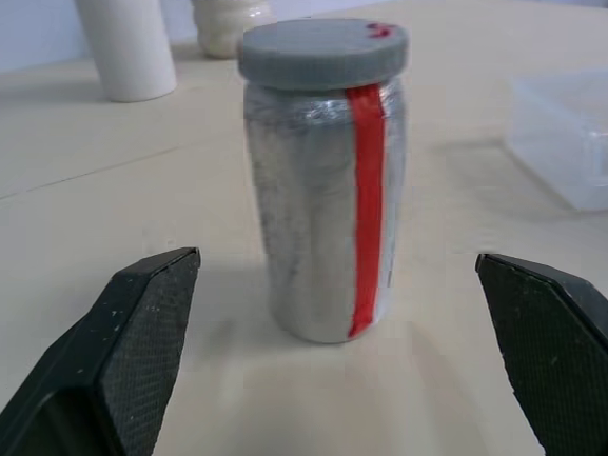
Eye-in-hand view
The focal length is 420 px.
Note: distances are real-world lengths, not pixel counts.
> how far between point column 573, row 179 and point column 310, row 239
roughly 17.7 centimetres
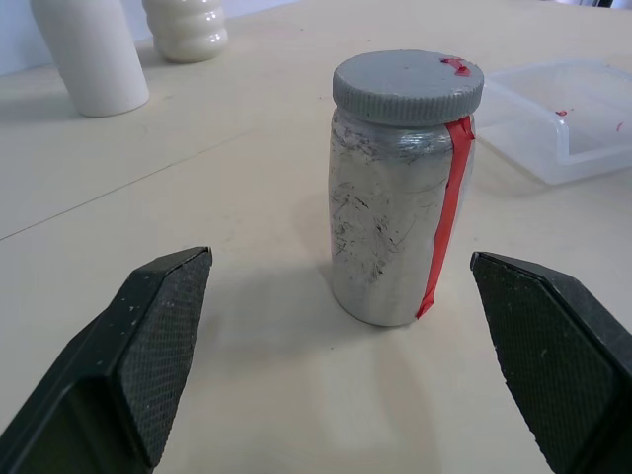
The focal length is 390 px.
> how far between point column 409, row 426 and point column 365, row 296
roughly 5.1 centimetres
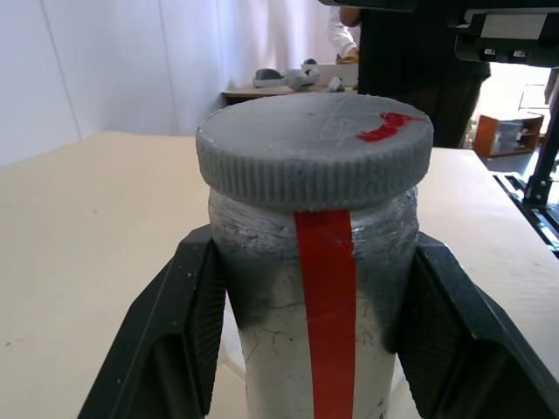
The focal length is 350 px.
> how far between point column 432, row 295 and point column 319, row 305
roughly 2.2 centimetres
